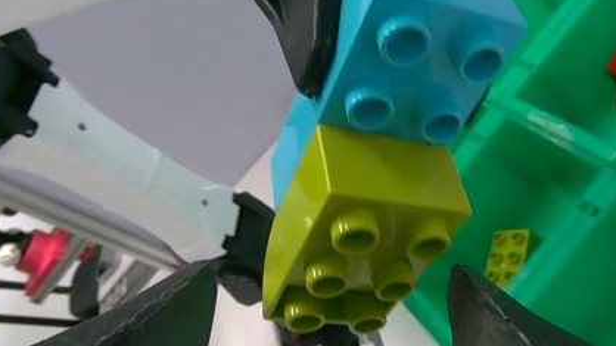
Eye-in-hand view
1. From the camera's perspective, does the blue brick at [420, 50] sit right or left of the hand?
right
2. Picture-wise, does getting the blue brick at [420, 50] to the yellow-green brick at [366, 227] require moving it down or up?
down
